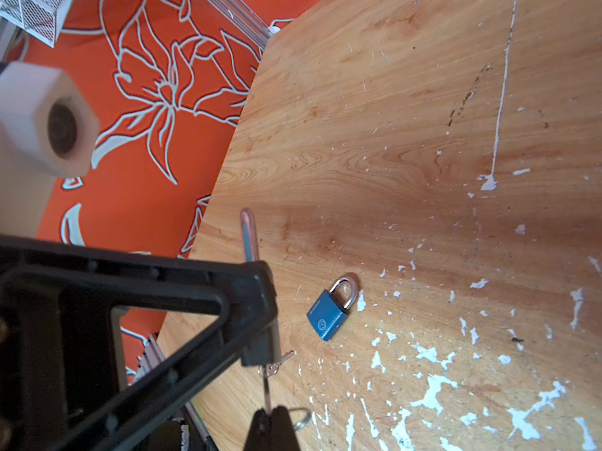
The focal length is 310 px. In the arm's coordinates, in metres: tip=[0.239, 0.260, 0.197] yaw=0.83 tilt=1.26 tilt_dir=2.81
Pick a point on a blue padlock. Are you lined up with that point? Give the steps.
Blue padlock: pixel (328, 317)
Where the gripper would land, going straight down: (268, 423)
Offset right in the picture ≈ -0.107 m (measured parallel to the ground, though from here the point appears right of the landing spot)
Offset up in the picture ≈ 0.108 m
Picture right, in the arm's axes = (cos(yaw), sin(yaw)) = (cos(0.83), sin(0.83)) = (0.675, 0.738)
Picture up, in the arm's axes = (-sin(yaw), cos(yaw)) = (-0.738, 0.675)
Move = offset right * picture right + offset up * picture up = -0.107 * (0.675, 0.738) + 0.108 * (-0.738, 0.675) = (-0.152, -0.006) m
New position = tip + move = (0.239, 0.260) + (-0.152, -0.006) = (0.087, 0.254) m
Distance to move = sqrt((-0.152)^2 + (-0.006)^2) = 0.152 m
Lined up (within 0.02 m)? 0.152 >= 0.02, so no
